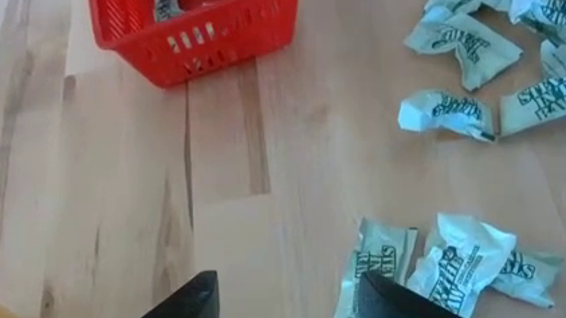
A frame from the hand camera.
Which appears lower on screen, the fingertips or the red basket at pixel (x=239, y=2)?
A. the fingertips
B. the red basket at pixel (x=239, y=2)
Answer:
A
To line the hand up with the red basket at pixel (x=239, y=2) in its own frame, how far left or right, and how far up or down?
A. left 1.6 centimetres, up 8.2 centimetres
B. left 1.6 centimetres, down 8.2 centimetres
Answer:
A
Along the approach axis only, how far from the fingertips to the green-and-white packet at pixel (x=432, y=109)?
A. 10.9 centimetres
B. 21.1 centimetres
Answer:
A
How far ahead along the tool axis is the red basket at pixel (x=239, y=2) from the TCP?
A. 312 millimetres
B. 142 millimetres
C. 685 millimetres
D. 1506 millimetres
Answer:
B
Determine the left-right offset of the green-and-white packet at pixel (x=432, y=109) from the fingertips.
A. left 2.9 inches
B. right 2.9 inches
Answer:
B
